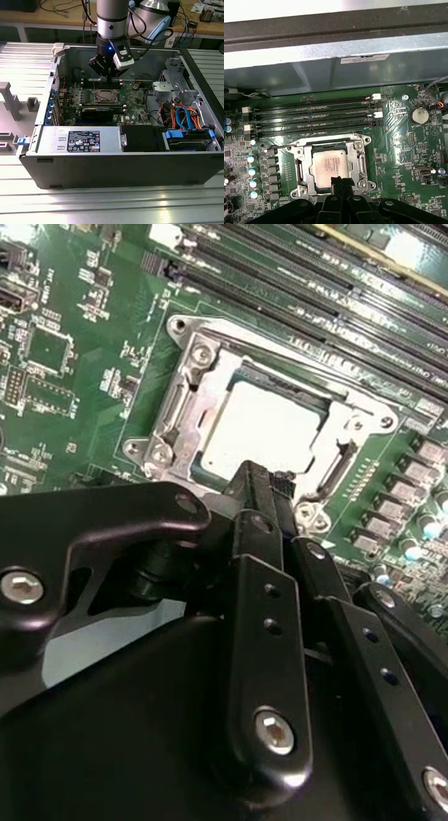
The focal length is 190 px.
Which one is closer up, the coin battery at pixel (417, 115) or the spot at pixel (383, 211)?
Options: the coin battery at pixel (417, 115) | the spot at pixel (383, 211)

the spot at pixel (383, 211)

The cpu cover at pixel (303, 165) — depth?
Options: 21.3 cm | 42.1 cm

21.3 cm

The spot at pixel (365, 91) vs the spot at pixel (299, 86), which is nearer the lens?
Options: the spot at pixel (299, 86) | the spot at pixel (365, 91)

the spot at pixel (299, 86)

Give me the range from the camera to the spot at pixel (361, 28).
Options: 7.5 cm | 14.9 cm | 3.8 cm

7.5 cm

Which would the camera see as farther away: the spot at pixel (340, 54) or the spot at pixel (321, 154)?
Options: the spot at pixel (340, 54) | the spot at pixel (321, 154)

the spot at pixel (321, 154)

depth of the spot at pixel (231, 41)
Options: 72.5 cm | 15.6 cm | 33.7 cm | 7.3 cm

7.3 cm

